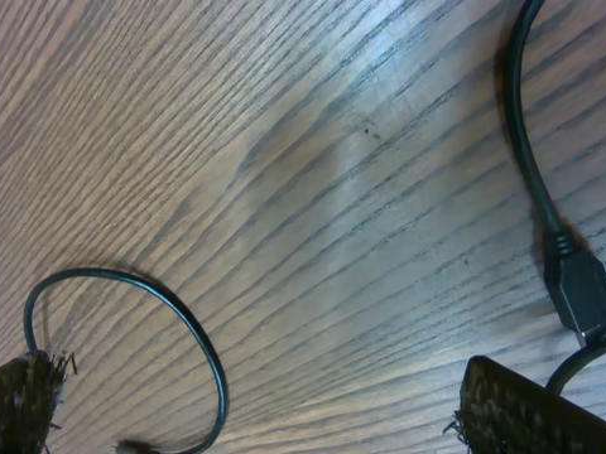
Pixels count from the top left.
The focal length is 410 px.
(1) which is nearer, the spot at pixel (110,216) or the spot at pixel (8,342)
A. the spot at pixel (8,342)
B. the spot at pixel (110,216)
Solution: B.
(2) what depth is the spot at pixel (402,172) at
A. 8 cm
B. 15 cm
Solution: B.
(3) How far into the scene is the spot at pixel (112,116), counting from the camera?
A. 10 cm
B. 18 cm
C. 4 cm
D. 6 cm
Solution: B.
